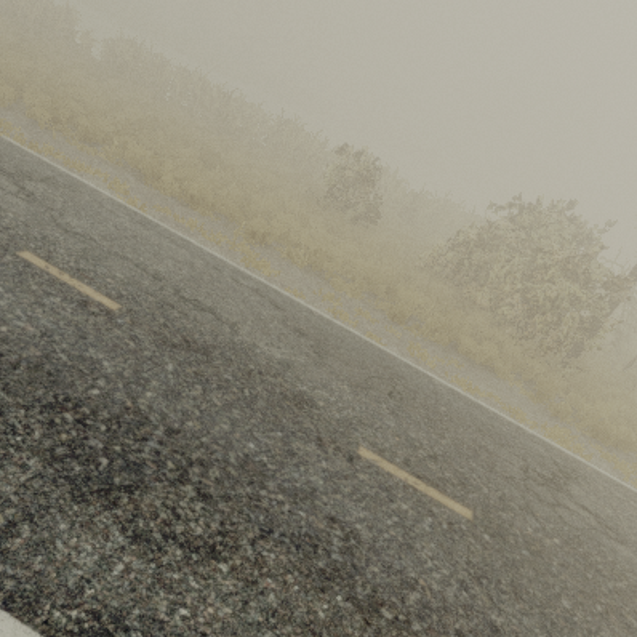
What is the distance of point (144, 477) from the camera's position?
431 cm

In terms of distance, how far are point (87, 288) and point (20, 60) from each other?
13630 mm

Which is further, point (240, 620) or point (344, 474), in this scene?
point (344, 474)

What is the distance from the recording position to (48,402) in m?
4.58

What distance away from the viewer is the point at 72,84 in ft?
54.7

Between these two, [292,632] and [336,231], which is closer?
[292,632]

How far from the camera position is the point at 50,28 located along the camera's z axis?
76.5 feet

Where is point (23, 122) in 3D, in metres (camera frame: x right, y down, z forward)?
(-6.92, -4.52, 12.27)

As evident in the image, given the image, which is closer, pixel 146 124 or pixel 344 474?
pixel 344 474

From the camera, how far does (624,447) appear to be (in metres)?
10.6

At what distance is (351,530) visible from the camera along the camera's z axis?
4790 millimetres

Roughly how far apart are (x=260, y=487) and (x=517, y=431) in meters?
5.62

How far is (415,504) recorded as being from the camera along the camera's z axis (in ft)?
18.2

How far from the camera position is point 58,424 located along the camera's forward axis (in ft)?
14.5

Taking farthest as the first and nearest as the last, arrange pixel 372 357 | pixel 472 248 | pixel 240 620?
pixel 472 248 > pixel 372 357 > pixel 240 620

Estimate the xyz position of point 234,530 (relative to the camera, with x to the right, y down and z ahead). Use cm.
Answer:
(-73, 183, 422)

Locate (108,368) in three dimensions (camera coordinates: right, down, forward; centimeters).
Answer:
(-224, 55, 533)

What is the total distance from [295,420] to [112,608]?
303 centimetres

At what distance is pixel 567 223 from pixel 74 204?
12537 millimetres

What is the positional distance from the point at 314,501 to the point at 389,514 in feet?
2.91

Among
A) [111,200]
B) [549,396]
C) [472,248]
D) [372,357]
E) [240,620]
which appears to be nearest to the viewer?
[240,620]
